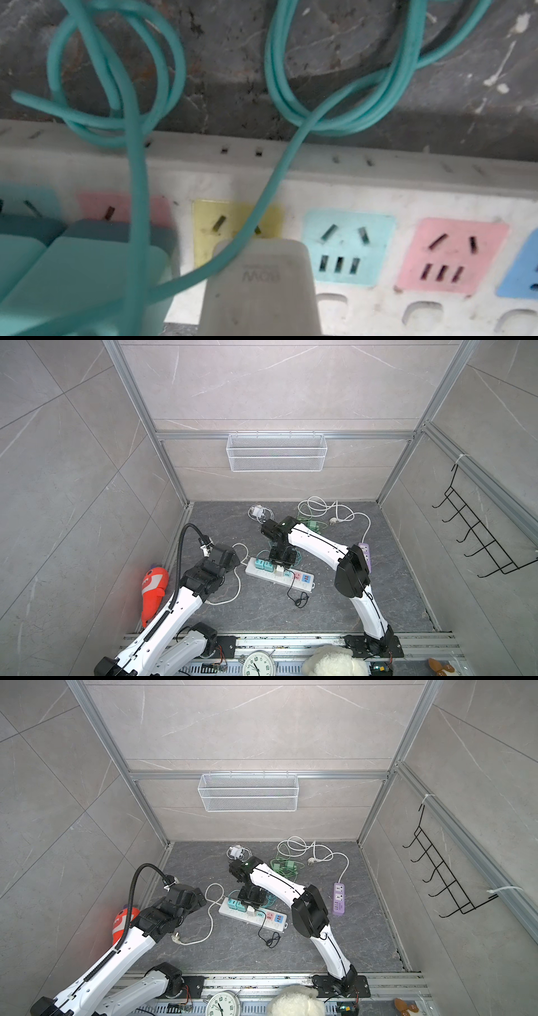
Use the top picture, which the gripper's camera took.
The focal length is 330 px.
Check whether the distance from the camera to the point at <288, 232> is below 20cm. Yes
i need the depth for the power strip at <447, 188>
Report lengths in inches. About 5in
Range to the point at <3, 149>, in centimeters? About 11cm
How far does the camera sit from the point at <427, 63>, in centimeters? About 13cm
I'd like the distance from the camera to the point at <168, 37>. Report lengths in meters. About 0.12m
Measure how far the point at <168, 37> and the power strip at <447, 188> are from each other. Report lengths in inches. About 4in
